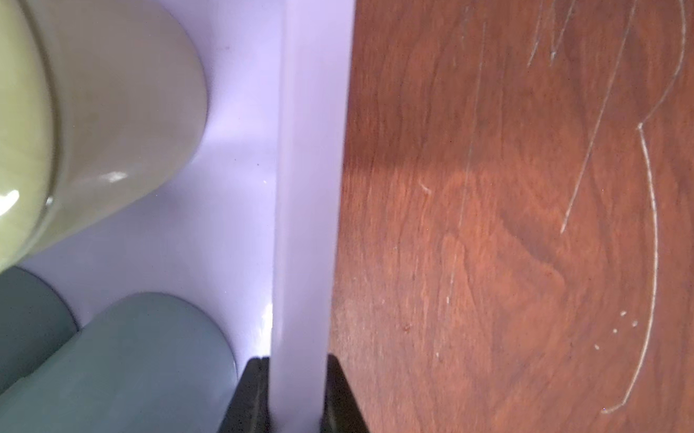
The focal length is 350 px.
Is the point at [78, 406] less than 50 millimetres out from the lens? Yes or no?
no
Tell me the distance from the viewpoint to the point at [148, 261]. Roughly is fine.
150 millimetres
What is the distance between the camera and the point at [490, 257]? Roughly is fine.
154 millimetres
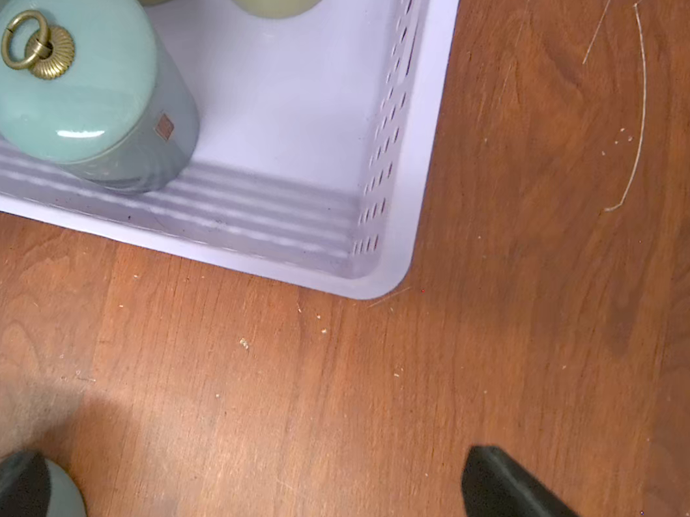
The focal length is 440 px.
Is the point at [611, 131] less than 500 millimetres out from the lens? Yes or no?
yes
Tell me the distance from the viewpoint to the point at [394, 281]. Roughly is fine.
174 millimetres
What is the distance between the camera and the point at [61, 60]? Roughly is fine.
151 millimetres
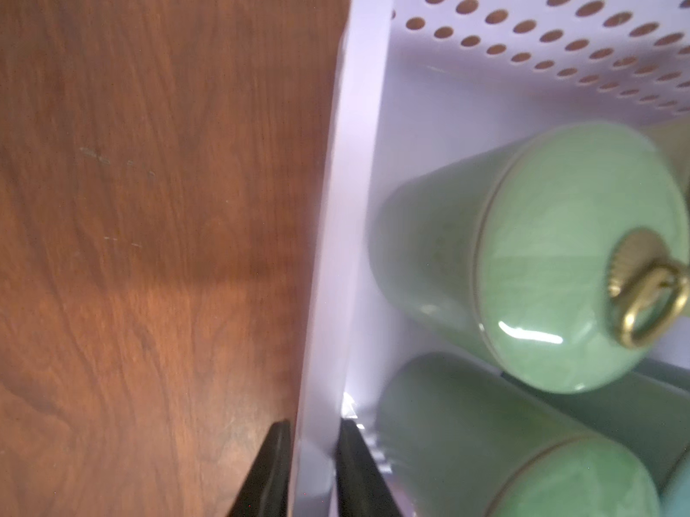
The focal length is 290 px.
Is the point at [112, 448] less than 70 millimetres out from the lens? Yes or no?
no
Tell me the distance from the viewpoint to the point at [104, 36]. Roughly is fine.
123 millimetres
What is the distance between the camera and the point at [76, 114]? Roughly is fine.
121 millimetres
